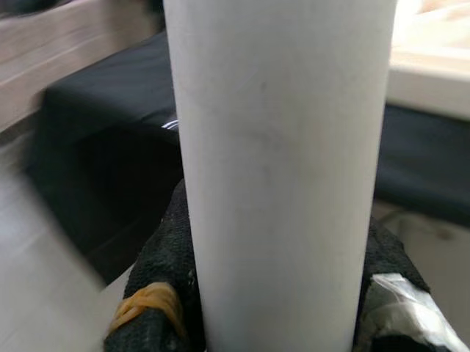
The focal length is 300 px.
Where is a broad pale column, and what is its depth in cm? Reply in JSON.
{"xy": [280, 80], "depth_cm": 4.8}
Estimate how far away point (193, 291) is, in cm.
6.1
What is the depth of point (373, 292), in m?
0.060
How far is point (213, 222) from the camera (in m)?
0.056
